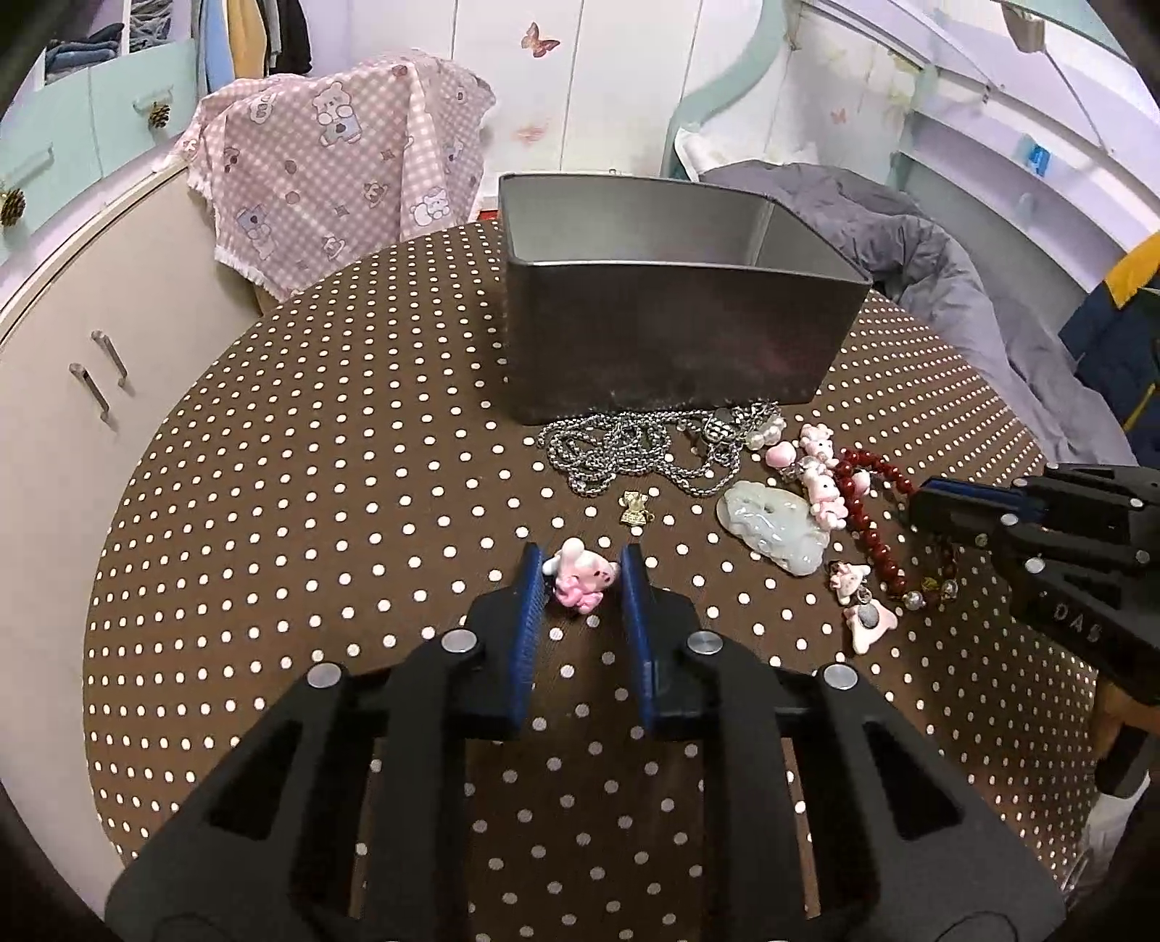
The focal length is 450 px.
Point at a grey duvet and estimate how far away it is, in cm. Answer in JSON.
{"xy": [868, 220], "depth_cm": 89.8}
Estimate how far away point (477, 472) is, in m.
0.152
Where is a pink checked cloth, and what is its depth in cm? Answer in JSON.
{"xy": [312, 174], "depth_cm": 61.2}
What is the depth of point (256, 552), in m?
0.120
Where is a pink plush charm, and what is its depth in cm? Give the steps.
Location: (581, 574)
Edges: (551, 558), (603, 593)
Size in the image = √((603 − 551)² + (593 − 558)²) = 63 px
Actual size ≈ 1.8 cm
Depth = focal length × actual size ÷ size in the image = 450 × 1.8 ÷ 63 = 12.9 cm
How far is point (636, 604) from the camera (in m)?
0.094
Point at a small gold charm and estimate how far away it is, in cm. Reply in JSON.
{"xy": [634, 501], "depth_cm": 14.8}
